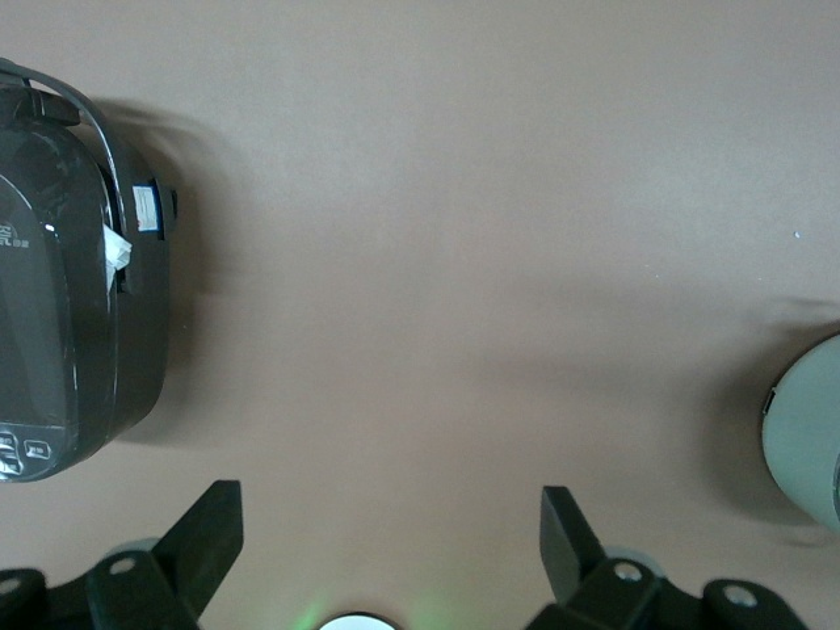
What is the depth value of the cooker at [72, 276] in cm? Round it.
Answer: The camera depth at the cooker at [72, 276] is 44 cm.
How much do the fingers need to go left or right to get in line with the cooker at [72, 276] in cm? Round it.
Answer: Compared with the fingertips, the cooker at [72, 276] sits off to the side by 29 cm to the left.
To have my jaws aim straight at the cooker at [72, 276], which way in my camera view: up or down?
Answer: For pointing at the cooker at [72, 276], the required shift in the wrist image is up.
